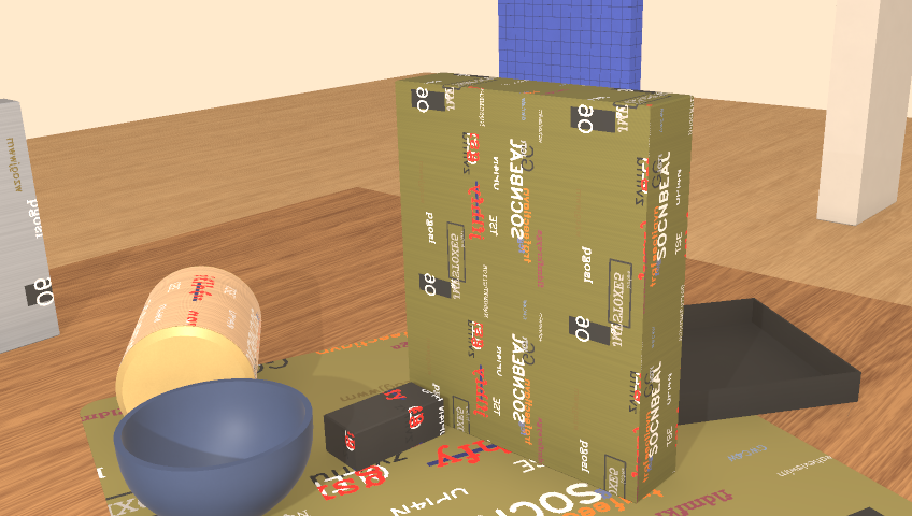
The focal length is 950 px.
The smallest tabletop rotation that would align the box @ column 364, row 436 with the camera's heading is 51°.
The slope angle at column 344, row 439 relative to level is 90°.
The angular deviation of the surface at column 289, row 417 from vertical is 11°.
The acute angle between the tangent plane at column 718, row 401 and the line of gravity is 0°.
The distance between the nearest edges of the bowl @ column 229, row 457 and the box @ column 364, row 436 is 2.3 cm.
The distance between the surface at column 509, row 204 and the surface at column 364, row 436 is 14.4 cm.
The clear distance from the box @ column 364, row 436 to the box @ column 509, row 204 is 0.4 cm.
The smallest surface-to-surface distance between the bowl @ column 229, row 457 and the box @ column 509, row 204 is 8.5 cm.
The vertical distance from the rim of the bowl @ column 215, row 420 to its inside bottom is 4.6 cm.
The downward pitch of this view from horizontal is 18°.
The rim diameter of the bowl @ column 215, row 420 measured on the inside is 8.6 cm.
